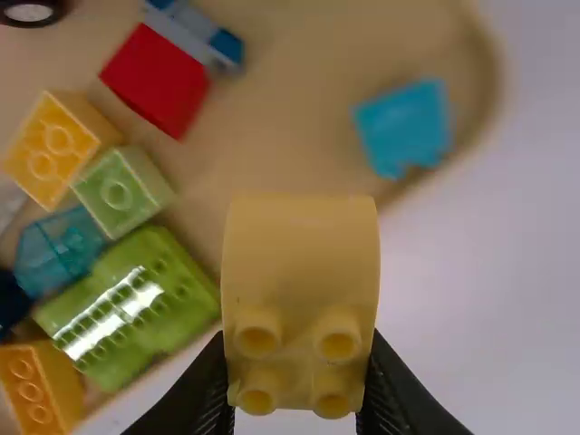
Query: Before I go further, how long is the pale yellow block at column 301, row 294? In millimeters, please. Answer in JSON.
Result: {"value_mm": 52}
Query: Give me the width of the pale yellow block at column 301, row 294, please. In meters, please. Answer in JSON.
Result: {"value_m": 0.034}
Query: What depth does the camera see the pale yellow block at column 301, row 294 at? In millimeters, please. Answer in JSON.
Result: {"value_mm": 76}
